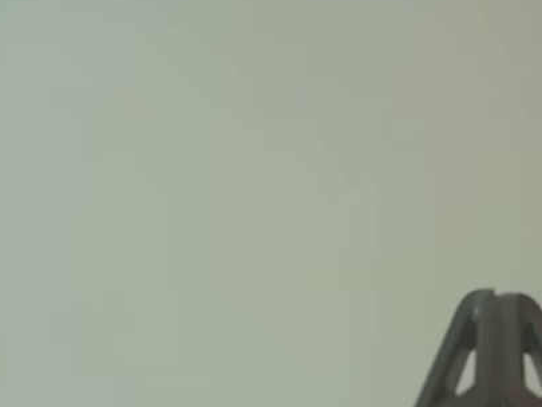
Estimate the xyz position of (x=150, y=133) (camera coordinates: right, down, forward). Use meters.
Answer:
(-0.108, -0.065, 0.690)

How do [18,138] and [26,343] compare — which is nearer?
[18,138]

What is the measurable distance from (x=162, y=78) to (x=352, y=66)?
0.173 m

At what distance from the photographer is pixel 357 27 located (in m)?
0.611

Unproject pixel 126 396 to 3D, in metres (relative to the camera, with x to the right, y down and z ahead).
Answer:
(-0.164, 0.229, 0.836)

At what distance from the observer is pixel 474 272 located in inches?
27.12

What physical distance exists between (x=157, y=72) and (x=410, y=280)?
320 mm

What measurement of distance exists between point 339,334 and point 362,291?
6.3 centimetres

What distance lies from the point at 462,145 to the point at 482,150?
2.1cm

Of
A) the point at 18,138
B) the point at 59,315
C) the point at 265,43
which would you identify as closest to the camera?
the point at 265,43

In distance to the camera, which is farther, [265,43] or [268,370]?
[268,370]

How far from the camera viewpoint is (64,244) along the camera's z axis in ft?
2.479

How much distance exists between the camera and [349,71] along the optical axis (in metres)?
0.629

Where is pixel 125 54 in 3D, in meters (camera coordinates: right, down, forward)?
(-0.123, -0.132, 0.663)

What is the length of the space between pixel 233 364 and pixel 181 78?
1.078ft

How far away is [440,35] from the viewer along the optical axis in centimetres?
59.7

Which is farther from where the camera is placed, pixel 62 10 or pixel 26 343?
pixel 26 343

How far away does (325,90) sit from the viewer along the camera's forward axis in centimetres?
64.2

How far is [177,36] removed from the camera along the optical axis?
648 mm

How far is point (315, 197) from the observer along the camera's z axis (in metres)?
0.688

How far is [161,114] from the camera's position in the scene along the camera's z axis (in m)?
0.680

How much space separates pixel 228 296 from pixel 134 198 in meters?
0.139

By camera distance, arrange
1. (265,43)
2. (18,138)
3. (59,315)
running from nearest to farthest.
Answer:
(265,43), (18,138), (59,315)
